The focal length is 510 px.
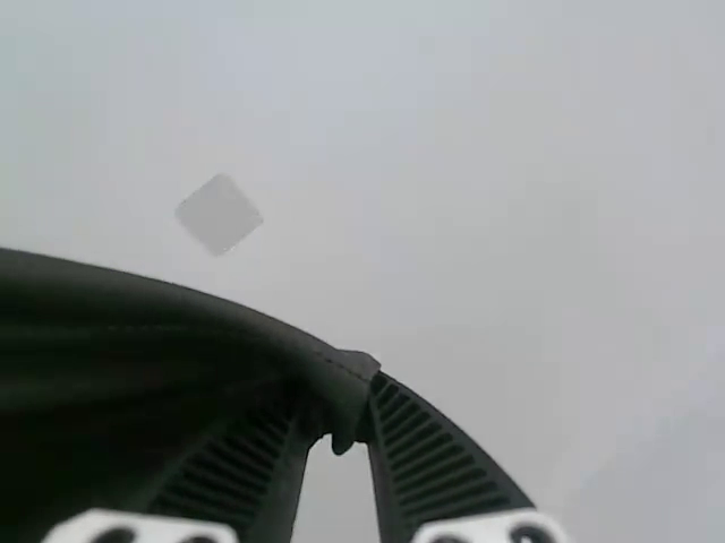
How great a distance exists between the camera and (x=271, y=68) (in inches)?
16.48

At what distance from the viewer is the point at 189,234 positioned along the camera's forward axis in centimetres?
43.3

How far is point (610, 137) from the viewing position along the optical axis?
39.2cm

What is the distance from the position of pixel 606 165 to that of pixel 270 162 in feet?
0.885

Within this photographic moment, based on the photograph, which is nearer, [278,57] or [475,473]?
[475,473]

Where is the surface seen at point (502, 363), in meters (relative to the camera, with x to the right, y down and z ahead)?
(0.107, 0.076, 0.422)

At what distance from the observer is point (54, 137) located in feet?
1.329

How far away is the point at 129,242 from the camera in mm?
425

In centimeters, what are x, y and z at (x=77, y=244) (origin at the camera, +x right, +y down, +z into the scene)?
(-24.2, -2.3, 41.9)

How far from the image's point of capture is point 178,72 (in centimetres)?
41.3

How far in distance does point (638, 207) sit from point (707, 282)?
0.262 feet

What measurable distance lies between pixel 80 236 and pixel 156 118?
115 millimetres

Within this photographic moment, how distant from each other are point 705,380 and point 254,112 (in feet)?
1.397

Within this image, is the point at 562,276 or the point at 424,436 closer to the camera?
the point at 424,436

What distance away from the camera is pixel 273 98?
1.388ft

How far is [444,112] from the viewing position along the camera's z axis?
405 millimetres

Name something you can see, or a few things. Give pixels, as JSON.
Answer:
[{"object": "shirt", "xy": [147, 352]}]
